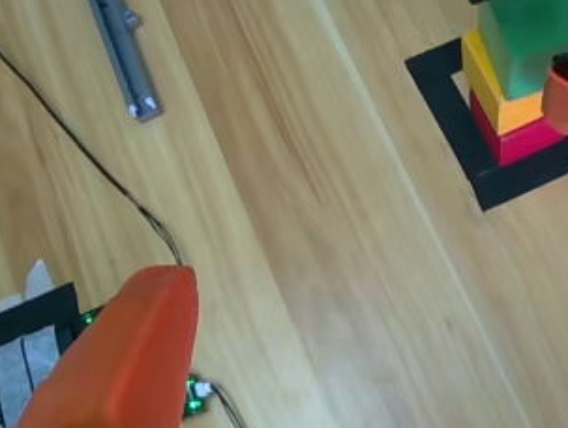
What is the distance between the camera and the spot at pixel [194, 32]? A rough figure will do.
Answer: 47 centimetres
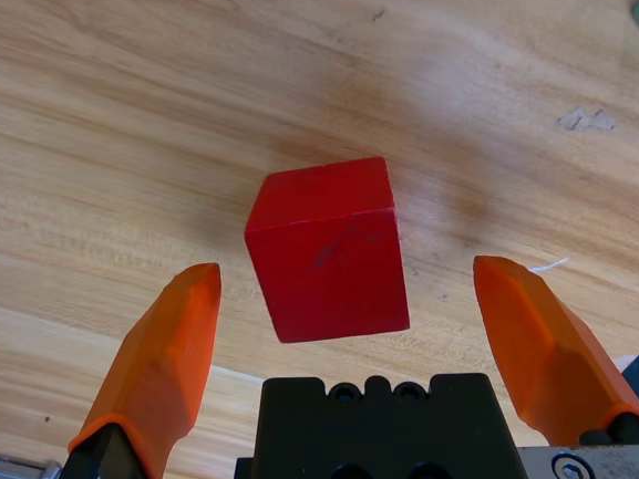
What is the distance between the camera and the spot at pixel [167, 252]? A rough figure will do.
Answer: 17 centimetres
